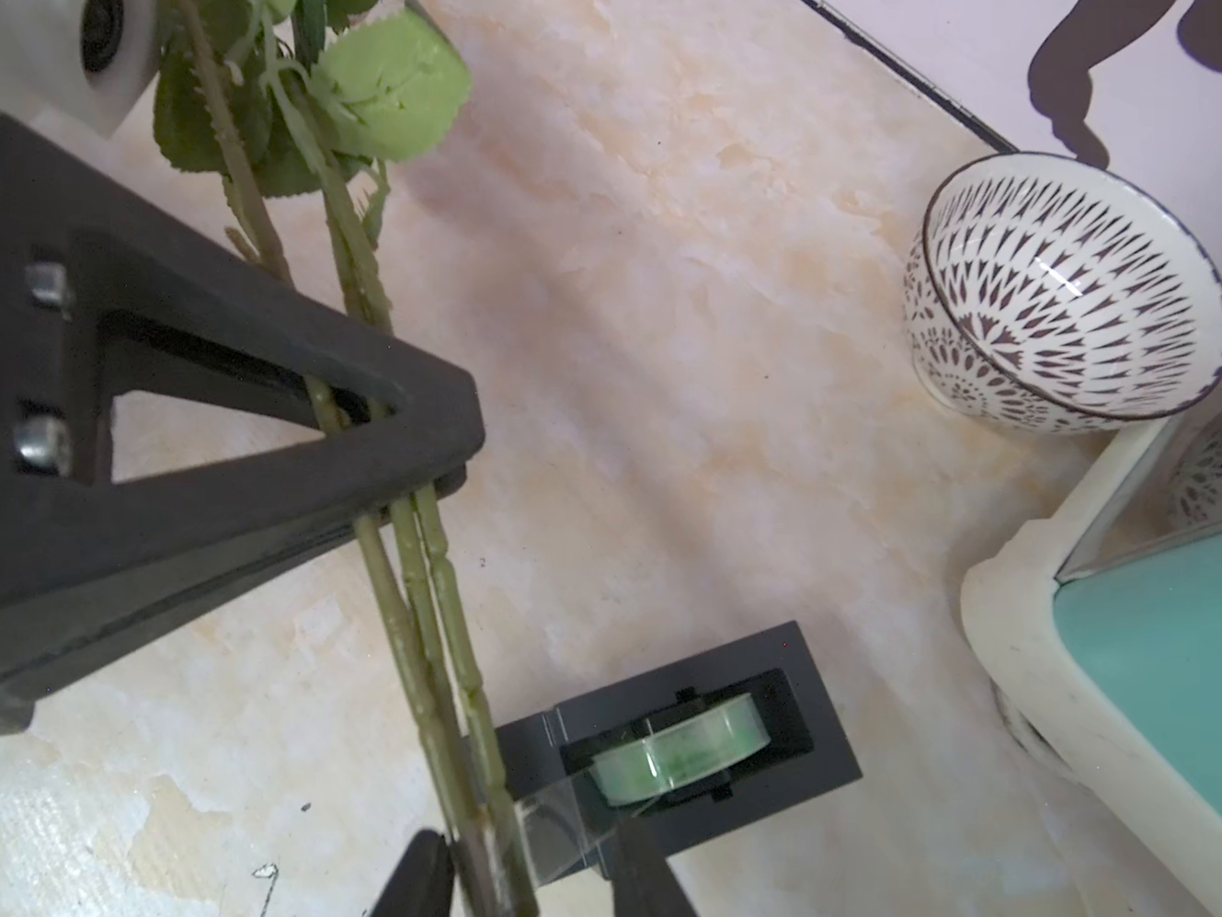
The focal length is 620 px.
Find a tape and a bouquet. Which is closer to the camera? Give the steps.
Tape: at (680, 750), depth ~ 16.0 cm
Bouquet: at (434, 669), depth ~ 10.0 cm
Comparison: 10.0 < 16.0
Closer to the camera: bouquet
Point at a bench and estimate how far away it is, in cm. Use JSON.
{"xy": [672, 314], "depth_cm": 28.8}
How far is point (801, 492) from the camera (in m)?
0.262
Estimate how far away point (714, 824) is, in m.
0.166
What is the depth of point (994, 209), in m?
0.266
